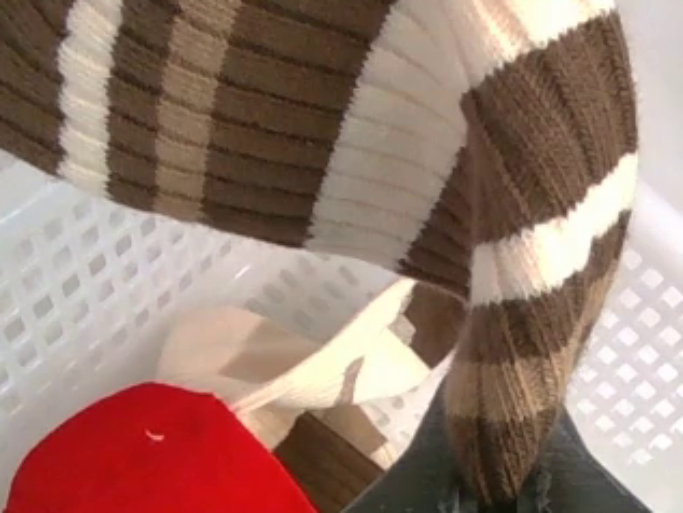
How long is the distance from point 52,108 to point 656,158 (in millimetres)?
409

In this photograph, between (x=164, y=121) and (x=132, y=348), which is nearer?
(x=164, y=121)

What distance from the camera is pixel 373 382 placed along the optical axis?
13.55 inches

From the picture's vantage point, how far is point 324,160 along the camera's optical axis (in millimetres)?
107

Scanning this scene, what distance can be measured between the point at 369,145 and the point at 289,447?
0.244 m

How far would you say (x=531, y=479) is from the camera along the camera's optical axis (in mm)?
95

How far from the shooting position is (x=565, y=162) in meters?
0.087

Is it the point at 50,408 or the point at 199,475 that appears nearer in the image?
the point at 199,475

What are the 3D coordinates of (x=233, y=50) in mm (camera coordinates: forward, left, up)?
(104, 11, 22)

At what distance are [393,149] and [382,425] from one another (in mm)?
273

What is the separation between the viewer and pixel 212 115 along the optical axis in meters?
0.110

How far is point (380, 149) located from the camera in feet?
0.336

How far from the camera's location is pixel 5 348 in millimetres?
292

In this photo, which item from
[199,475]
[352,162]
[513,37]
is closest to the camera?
[513,37]

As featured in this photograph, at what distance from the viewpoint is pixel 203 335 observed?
338 millimetres

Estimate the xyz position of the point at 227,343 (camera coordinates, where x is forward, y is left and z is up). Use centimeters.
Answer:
(33.6, 3.8, -3.1)

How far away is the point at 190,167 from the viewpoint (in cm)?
11.6

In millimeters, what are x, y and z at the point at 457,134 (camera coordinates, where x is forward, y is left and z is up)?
(95, -12, 12)

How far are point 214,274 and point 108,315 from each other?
5.1cm

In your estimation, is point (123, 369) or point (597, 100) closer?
point (597, 100)

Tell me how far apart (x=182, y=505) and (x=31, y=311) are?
0.239ft

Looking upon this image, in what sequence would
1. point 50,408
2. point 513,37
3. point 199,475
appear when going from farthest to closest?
1. point 50,408
2. point 199,475
3. point 513,37

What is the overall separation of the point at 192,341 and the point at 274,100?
0.782 ft
